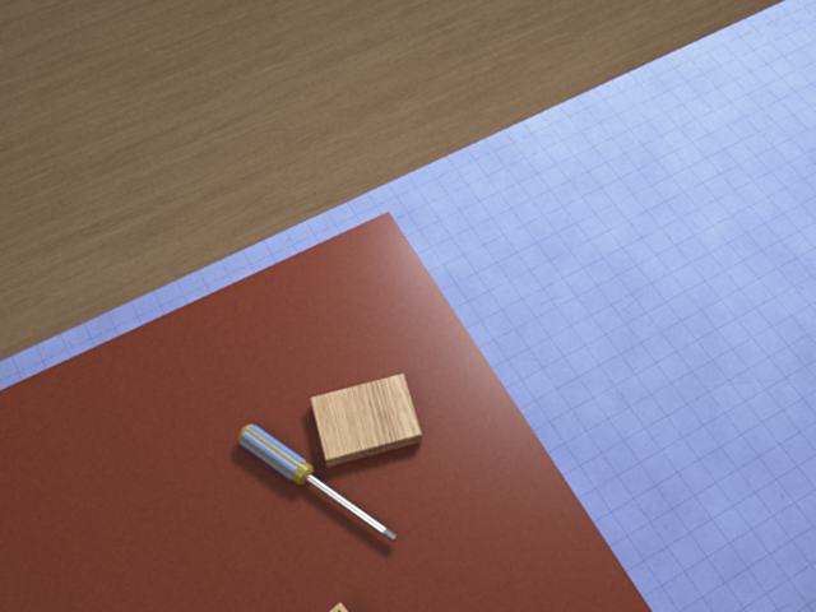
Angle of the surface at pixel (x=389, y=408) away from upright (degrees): 90 degrees
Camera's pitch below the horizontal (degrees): 61 degrees
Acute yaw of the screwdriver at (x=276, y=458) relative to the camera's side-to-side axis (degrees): 35 degrees
